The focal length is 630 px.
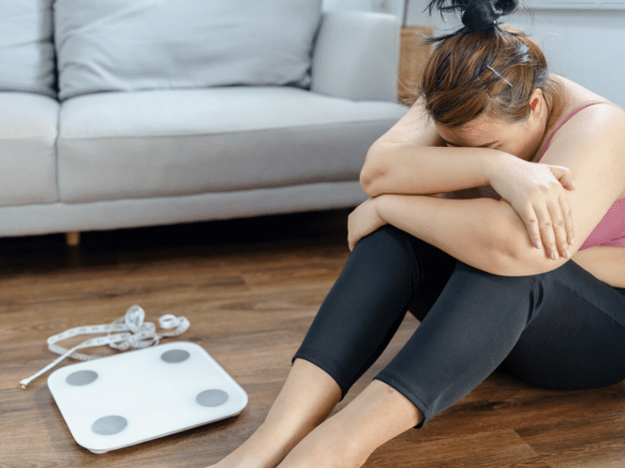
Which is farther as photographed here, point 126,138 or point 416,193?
point 126,138

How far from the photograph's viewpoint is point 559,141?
90 centimetres

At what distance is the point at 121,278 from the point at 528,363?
1.10 metres

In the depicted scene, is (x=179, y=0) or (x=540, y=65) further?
(x=179, y=0)

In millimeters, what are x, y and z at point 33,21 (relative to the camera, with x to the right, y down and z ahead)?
(-922, -703, 2059)

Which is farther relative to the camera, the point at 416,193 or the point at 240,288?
the point at 240,288

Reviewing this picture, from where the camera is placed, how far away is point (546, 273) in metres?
0.85

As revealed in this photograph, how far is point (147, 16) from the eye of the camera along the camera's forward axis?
2.08 m

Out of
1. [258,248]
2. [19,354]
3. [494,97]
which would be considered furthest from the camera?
[258,248]

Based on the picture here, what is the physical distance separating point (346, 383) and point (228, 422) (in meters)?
0.29

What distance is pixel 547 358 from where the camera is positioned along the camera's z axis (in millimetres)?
1013

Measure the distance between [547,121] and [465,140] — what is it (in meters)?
0.19

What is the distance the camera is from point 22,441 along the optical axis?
3.36 ft

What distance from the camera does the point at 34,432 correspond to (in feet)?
3.44

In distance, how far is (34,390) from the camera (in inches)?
46.2

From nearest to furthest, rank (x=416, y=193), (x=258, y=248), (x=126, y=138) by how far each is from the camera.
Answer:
(x=416, y=193), (x=126, y=138), (x=258, y=248)

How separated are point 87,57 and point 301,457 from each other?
1.67 metres

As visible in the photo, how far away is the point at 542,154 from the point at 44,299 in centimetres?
121

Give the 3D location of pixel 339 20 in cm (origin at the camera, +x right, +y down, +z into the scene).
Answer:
(9, -74, 216)

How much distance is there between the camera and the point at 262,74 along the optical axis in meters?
2.16

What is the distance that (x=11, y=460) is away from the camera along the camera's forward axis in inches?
38.6

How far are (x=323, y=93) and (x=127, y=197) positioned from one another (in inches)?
31.7

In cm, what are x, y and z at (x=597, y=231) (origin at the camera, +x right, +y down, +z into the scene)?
(45, 0, 99)
